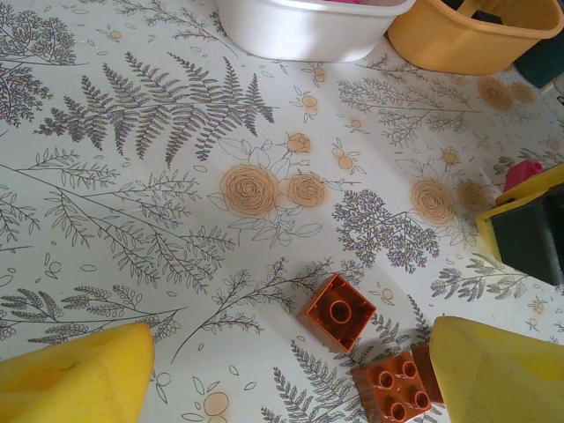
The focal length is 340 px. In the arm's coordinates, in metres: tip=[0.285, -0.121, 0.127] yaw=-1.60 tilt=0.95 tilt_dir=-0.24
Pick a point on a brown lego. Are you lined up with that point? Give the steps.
Brown lego: pixel (337, 313)
Where the gripper would land if lowered straight down: (235, 361)
Offset right in the image ~ 0.055 m
Offset up in the image ~ 0.026 m
Image right, in the arm's axes = (cos(yaw), sin(yaw)) = (cos(-1.60), sin(-1.60)) = (-0.029, -1.000)
Image up, in the arm's axes = (-sin(yaw), cos(yaw)) = (1.000, -0.029)
Move = offset right * image right + offset up * image up = 0.055 * (-0.029, -1.000) + 0.026 * (1.000, -0.029) = (0.024, -0.056) m
New position = tip + move = (0.285, -0.121) + (0.024, -0.056) = (0.309, -0.177) m
Length of the move = sqrt(0.024**2 + (-0.056)**2) = 0.061 m
Lined up (within 0.02 m)? 0.061 >= 0.02, so no
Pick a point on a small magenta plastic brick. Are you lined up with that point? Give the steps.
Small magenta plastic brick: pixel (527, 167)
Where the gripper would land if lowered straight down: (235, 361)
Offset right in the image ~ 0.237 m
Offset up in the image ~ 0.152 m
Image right, in the arm's axes = (cos(yaw), sin(yaw)) = (cos(-1.60), sin(-1.60)) = (-0.029, -1.000)
Image up, in the arm's axes = (-sin(yaw), cos(yaw)) = (1.000, -0.029)
Move = offset right * image right + offset up * image up = 0.237 * (-0.029, -1.000) + 0.152 * (1.000, -0.029) = (0.145, -0.241) m
New position = tip + move = (0.285, -0.121) + (0.145, -0.241) = (0.430, -0.362) m
Length of the move = sqrt(0.145**2 + (-0.241)**2) = 0.281 m
Lined up (within 0.02 m)? 0.281 >= 0.02, so no
